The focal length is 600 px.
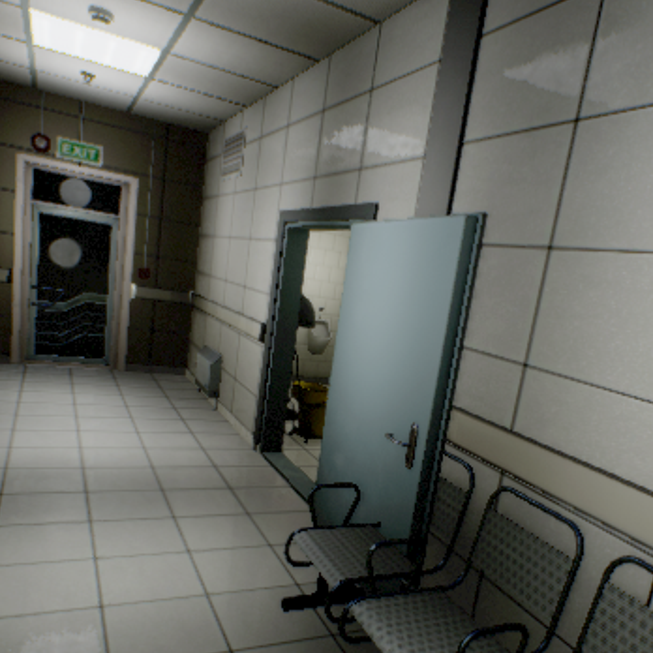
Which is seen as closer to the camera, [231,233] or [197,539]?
[197,539]

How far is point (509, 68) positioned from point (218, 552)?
2989mm

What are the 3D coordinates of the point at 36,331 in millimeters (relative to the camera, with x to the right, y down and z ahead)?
(-3733, 136, 8287)

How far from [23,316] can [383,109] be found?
609 cm

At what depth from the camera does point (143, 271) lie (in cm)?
852

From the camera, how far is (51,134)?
8.00 metres

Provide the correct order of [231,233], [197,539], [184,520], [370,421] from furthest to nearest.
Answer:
[231,233] > [184,520] > [197,539] > [370,421]

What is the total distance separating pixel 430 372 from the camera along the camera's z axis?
2752 millimetres

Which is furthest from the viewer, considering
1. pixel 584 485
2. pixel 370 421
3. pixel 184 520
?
pixel 184 520

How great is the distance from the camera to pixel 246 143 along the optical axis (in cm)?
685

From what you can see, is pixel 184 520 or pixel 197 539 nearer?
pixel 197 539

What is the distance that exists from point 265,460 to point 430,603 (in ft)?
10.6

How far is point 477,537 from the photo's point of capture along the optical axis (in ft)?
8.11

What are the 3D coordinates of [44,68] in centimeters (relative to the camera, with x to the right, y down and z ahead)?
(-281, -253, 684)

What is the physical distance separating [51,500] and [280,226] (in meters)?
2.88

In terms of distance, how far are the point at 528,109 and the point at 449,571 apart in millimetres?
2147

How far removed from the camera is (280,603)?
3018 mm

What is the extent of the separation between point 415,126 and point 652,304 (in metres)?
2.00

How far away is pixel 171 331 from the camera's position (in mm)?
8775

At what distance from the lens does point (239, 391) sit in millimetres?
6388

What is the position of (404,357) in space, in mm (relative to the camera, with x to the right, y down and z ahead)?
(403, 172, 3032)

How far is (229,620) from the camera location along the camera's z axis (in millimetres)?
2821

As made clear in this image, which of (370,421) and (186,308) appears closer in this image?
(370,421)
